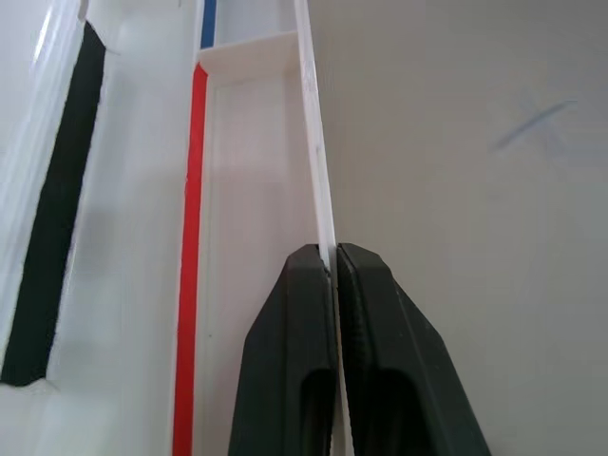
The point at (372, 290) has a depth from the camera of 70 mm.
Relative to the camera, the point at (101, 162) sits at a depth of 132 mm.
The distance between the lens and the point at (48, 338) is 108 mm.
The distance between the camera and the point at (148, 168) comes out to 129 mm.
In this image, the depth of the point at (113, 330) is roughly 109 mm.
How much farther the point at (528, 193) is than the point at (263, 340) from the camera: 50 mm.
